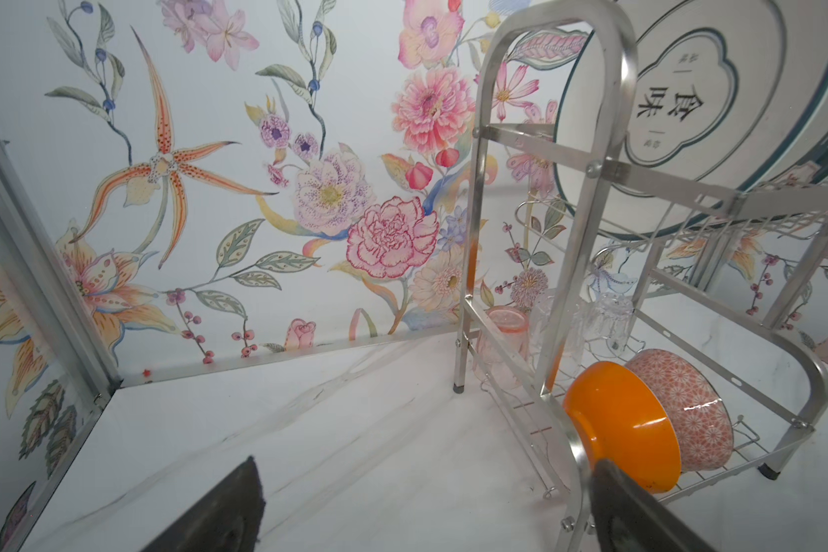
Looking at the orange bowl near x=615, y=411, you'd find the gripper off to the left in this shot.
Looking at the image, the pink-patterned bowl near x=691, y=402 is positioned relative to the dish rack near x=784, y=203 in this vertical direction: down.
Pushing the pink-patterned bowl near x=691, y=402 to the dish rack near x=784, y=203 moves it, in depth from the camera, closer
